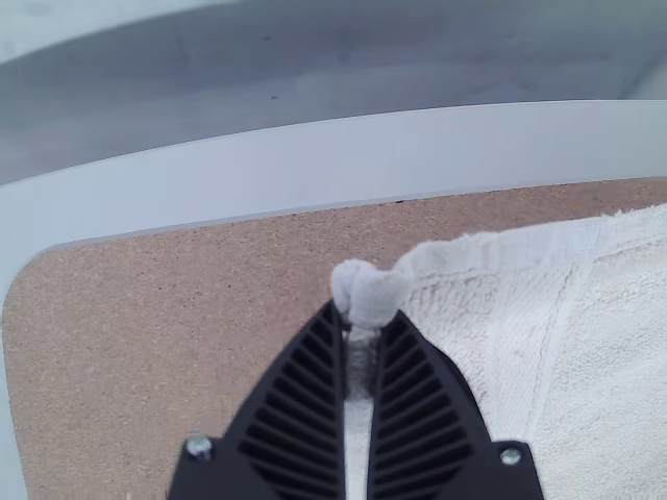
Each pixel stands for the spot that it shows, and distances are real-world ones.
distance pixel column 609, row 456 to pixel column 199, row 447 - 7 inches.
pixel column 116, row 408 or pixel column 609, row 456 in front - Pixel column 609, row 456.
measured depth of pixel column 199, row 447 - 3 inches.
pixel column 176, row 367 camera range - 10 inches.
